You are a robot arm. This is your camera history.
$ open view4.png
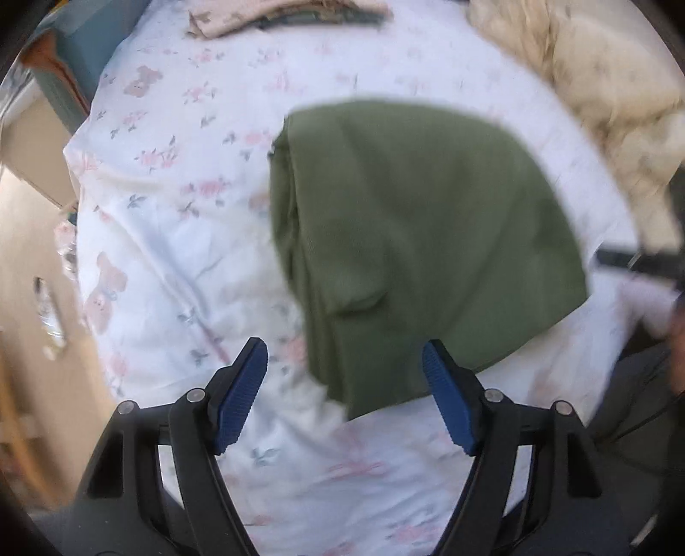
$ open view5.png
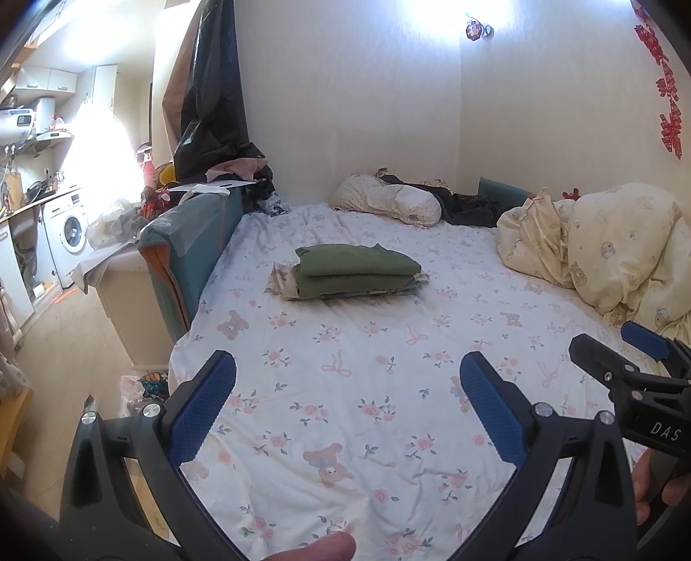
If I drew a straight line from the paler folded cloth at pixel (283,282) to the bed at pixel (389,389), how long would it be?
33.1 cm
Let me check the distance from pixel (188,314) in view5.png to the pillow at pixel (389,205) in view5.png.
105.3 cm
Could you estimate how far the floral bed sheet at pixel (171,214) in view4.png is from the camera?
19.6 cm
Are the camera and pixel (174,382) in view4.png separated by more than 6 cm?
yes
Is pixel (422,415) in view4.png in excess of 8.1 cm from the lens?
yes
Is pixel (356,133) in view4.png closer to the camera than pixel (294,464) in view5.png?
yes
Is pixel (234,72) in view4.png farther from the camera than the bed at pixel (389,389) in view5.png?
no
